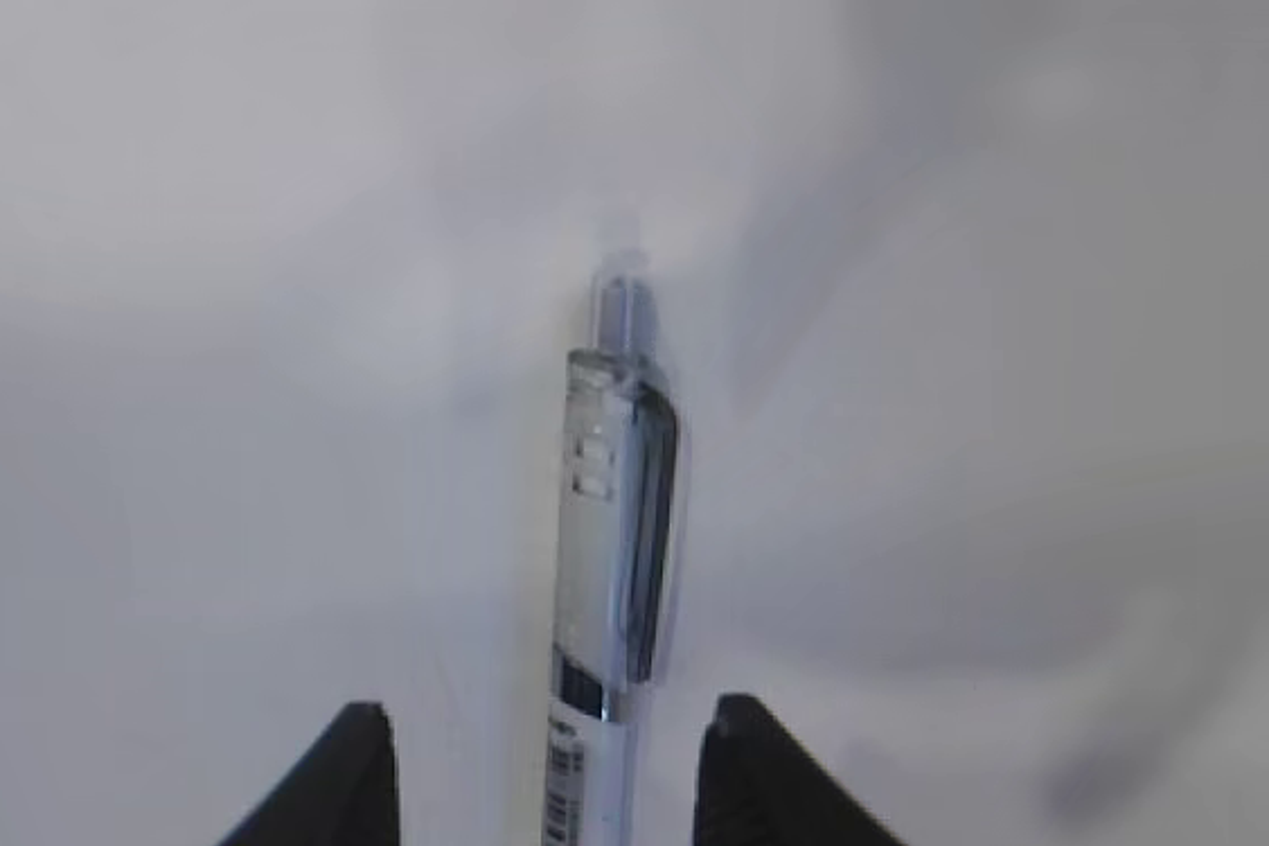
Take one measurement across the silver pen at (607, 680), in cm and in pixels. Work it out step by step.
Physical size ≈ 1.3 cm
Edge pixels: (552, 677), (642, 682)
Apparent size = √((642 - 552)² + (682 - 677)²) = 90 px
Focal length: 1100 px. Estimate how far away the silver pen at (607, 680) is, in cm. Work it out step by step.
Distance from the camera = focal length · physical size / apparent size = 1100 · 1.3 / 90 = 15.9 cm
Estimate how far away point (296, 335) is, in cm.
15.5
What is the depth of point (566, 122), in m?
0.149
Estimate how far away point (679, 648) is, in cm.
16.5
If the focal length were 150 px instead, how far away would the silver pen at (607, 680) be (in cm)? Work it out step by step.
Distance from the camera = focal length · physical size / apparent size = 150 · 1.3 / 90 = 2.2 cm
